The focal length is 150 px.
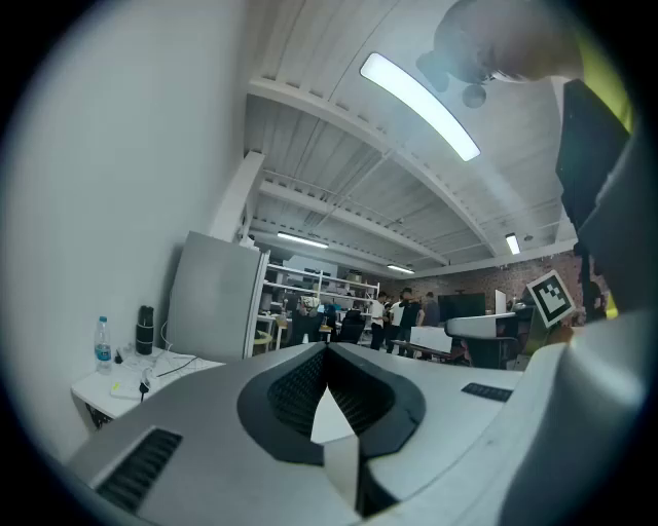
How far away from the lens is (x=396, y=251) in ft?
14.411

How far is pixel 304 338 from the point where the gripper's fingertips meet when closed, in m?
2.496

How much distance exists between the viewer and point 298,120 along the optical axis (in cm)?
129.4

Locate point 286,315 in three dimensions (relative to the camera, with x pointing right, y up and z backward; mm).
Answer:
(-859, -1059, -2996)

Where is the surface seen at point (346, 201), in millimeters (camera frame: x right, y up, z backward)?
(313, 1072, -2583)

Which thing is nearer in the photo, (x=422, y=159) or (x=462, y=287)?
(x=422, y=159)

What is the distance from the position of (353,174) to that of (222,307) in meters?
2.132

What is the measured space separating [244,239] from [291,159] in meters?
1.312

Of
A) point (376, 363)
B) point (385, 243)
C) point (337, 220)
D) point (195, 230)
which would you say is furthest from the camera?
point (385, 243)

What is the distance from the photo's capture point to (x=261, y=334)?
1669mm

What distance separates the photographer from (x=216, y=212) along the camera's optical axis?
1.352m

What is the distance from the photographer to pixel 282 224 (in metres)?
3.777

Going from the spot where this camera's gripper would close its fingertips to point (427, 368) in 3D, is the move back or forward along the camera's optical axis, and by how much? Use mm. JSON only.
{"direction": "back", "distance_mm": 55}

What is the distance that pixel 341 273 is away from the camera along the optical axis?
4.810 metres

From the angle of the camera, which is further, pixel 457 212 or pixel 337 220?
pixel 337 220

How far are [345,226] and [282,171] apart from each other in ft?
6.049

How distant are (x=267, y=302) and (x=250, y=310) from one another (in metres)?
2.400

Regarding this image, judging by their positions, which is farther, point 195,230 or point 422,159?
point 422,159

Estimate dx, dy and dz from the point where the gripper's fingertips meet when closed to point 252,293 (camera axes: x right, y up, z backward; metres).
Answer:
(-0.501, -0.139, -0.828)

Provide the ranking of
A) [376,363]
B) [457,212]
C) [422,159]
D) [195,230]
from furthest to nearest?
[457,212], [422,159], [195,230], [376,363]

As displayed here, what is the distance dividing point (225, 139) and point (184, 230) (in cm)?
83.3

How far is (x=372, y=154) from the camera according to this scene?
1610 millimetres

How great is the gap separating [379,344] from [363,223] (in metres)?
2.551

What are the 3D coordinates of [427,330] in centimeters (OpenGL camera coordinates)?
(134.0, -91.4, -182.7)

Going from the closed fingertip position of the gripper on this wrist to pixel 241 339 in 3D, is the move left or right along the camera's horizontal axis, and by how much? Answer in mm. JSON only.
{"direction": "left", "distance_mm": 559}

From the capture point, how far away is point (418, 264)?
4635mm

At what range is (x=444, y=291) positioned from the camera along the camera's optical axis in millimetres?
4148
